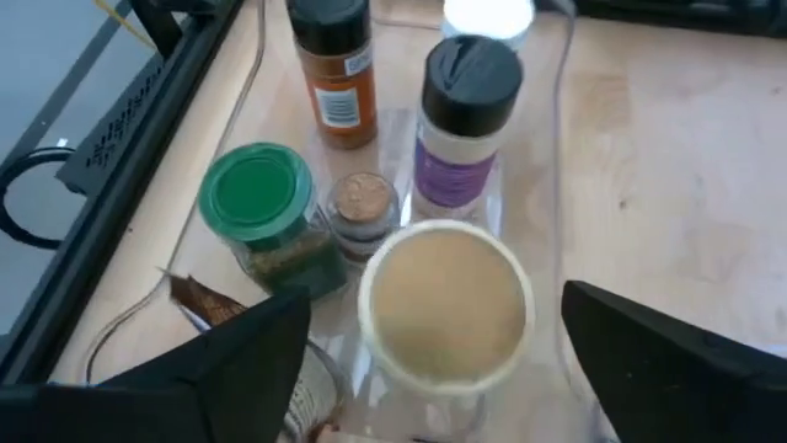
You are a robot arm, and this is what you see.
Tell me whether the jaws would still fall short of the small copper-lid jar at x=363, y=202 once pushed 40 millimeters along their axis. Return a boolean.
True

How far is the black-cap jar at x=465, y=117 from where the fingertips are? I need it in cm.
~9.2 centimeters

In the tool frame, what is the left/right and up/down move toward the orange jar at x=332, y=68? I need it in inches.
1.8 inches left and 2.4 inches up

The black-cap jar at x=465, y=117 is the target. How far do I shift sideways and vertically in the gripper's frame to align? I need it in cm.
1.9 centimeters right and 4.1 centimeters up

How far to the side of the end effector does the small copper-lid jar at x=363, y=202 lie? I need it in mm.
27 millimeters left

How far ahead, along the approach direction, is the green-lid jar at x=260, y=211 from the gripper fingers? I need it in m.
~0.038 meters

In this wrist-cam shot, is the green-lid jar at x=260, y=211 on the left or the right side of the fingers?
Left

